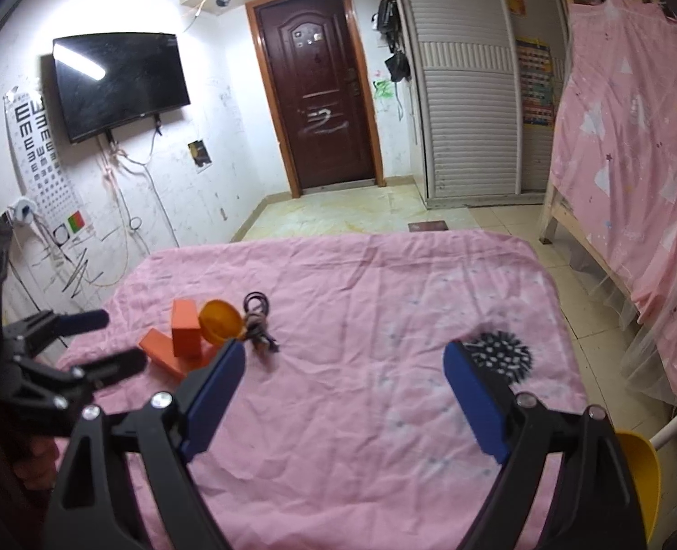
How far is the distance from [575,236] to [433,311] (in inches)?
56.50

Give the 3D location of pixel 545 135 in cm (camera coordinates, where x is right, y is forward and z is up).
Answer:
(156.5, 148.4, 106.1)

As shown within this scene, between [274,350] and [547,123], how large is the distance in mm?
2346

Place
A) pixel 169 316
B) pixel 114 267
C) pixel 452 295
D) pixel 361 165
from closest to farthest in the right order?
1. pixel 452 295
2. pixel 169 316
3. pixel 114 267
4. pixel 361 165

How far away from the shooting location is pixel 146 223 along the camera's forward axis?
117.3cm

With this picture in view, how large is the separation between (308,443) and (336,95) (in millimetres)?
2614

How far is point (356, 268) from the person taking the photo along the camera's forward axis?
0.27 metres

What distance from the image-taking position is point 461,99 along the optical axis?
1447 millimetres

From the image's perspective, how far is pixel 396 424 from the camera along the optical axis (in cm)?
14.9

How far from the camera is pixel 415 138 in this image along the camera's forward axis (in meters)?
1.82

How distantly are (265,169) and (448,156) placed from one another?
169.2 cm

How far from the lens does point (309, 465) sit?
136 mm

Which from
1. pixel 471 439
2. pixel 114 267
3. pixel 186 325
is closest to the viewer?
pixel 471 439

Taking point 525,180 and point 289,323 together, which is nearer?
point 289,323

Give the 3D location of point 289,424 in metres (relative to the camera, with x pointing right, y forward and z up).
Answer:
(-0.032, 0.162, -0.097)

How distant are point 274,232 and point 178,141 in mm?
1032

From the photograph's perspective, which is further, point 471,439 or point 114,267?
point 114,267

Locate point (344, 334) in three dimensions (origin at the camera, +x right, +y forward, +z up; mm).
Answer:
(5, 216, -47)

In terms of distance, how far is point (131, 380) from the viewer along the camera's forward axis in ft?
0.67

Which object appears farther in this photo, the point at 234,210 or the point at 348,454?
the point at 234,210

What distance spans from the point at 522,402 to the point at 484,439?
1.7 centimetres

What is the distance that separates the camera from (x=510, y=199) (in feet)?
5.93

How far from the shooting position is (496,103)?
4.617 ft
